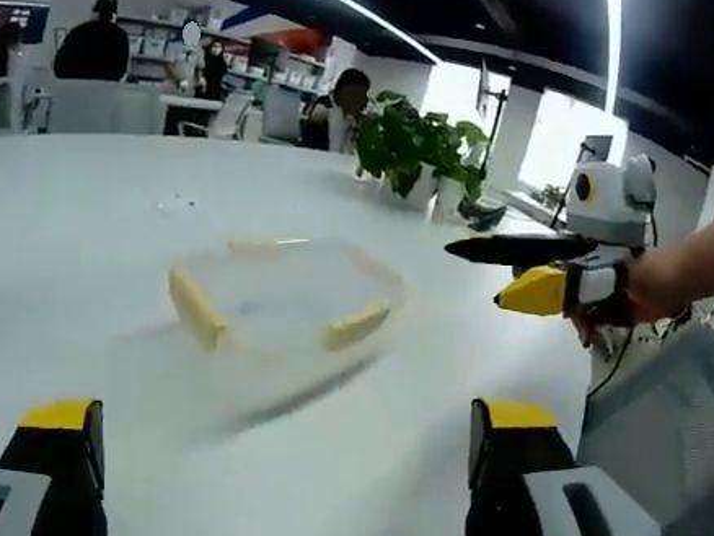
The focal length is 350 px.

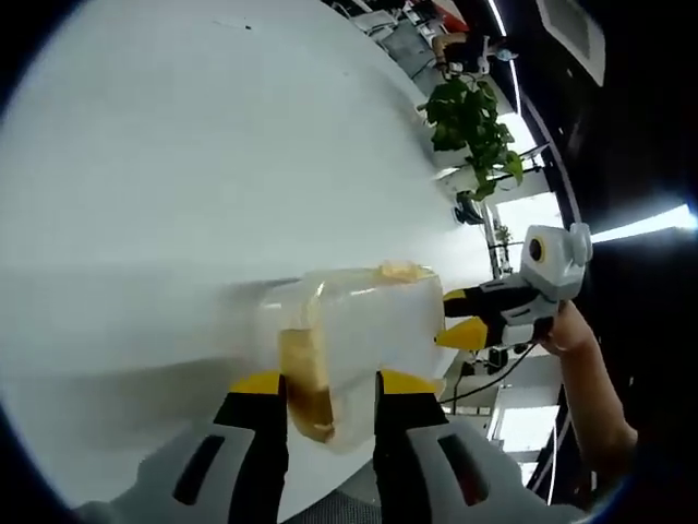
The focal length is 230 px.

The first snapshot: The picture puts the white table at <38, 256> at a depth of 237 millimeters.
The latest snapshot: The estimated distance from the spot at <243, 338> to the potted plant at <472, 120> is 654 millimeters.
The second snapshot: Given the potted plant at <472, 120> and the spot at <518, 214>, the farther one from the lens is the spot at <518, 214>.
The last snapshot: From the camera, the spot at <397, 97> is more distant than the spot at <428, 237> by 77 millimeters.
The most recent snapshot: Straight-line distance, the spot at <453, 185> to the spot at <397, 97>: 301 millimeters.
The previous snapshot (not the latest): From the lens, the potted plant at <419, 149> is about 797 millimeters away.
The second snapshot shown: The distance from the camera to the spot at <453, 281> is 506 millimeters.
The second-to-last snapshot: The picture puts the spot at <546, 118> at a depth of 4549 millimeters.
